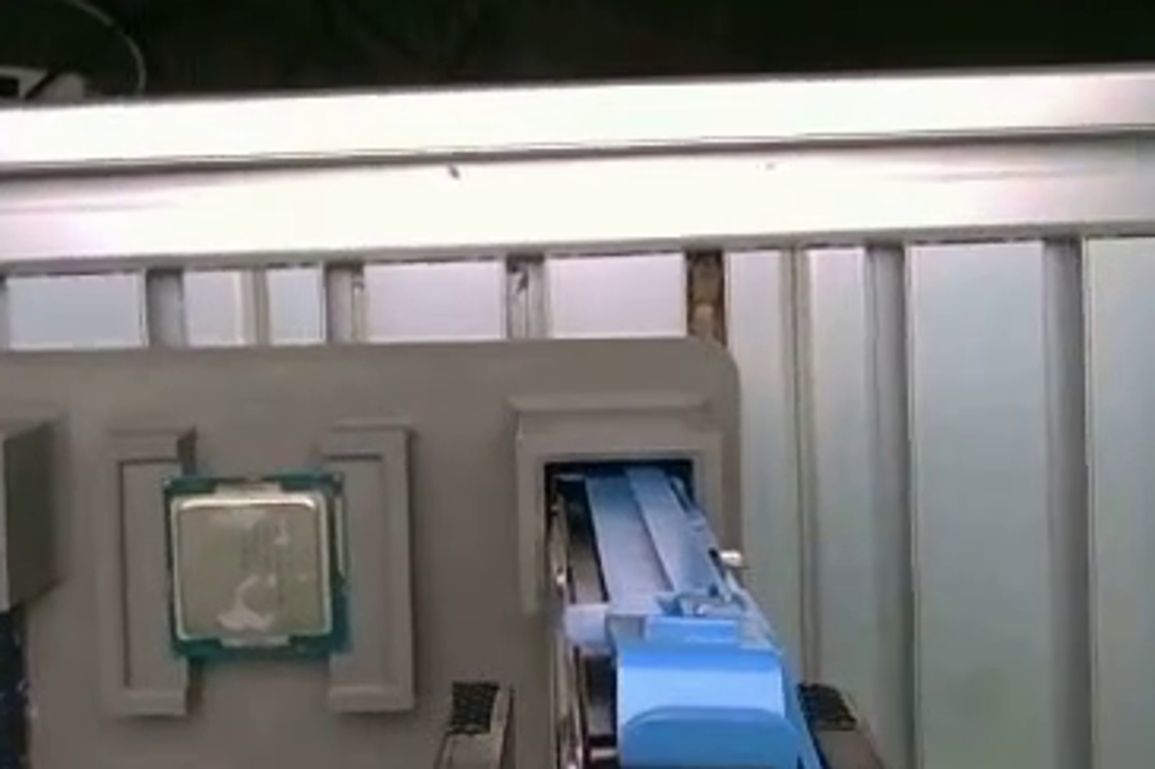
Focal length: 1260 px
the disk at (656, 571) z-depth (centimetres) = 18
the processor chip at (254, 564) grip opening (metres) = 0.04
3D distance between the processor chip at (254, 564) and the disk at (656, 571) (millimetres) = 112
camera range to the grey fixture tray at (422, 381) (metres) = 0.27
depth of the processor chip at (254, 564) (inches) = 10
